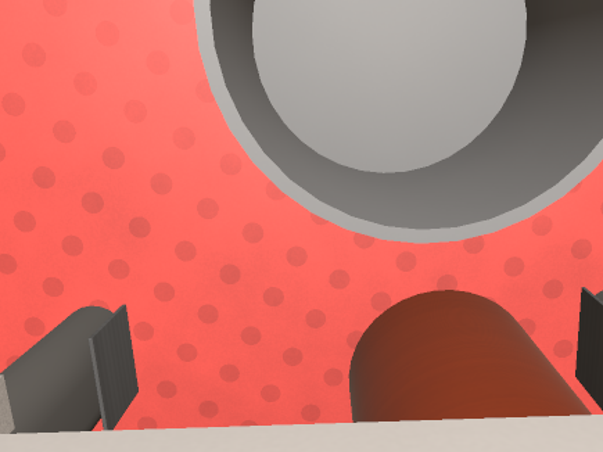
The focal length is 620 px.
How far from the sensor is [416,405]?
15.3 cm

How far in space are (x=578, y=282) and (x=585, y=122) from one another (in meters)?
0.098

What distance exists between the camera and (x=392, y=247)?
21.4cm

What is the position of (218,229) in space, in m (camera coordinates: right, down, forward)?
(-0.028, 0.001, 0.214)

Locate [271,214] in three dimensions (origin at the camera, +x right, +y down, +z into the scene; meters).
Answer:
(-0.010, -0.004, 0.212)

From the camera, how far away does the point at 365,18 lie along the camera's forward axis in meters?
0.193

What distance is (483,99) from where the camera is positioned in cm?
19.7

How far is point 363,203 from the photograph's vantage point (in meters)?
0.147

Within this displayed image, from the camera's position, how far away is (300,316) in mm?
220

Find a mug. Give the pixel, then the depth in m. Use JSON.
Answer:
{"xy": [431, 67], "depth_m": 0.195}

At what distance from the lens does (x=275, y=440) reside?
2.18 inches

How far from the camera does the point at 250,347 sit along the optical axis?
22.4cm

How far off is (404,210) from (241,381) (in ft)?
0.366
